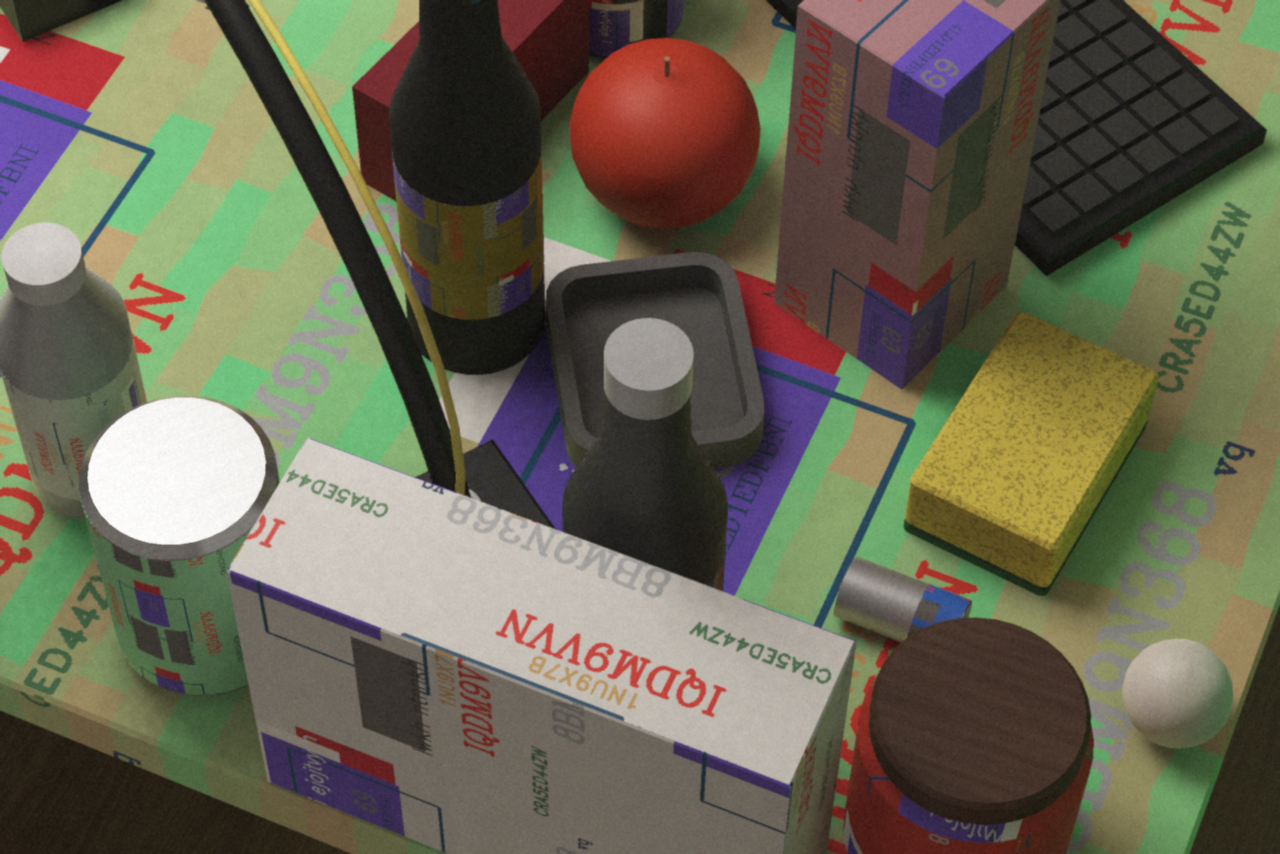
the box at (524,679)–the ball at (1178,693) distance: 28.1 cm
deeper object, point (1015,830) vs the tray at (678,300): the tray at (678,300)
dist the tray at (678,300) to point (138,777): 90.0 cm
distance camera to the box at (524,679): 99.6 cm
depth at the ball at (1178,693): 112.9 cm
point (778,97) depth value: 135.2 cm
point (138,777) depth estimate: 204.6 cm
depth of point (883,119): 113.8 cm
